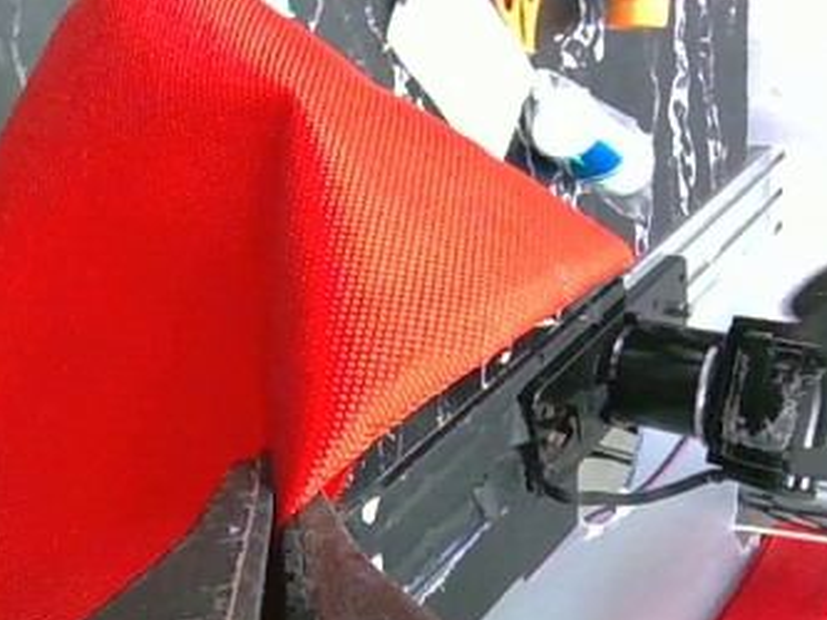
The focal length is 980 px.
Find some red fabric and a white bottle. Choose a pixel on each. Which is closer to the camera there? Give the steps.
Red fabric: pixel (810, 601), depth: about 83.7 cm
White bottle: pixel (607, 150), depth: about 47.1 cm
Depths: 47.1 < 83.7
Closer to the camera: white bottle
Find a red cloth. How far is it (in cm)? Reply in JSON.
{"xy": [219, 254], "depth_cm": 16.2}
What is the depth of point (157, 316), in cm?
16.7
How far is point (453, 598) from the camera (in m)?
0.491
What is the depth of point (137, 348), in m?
0.167
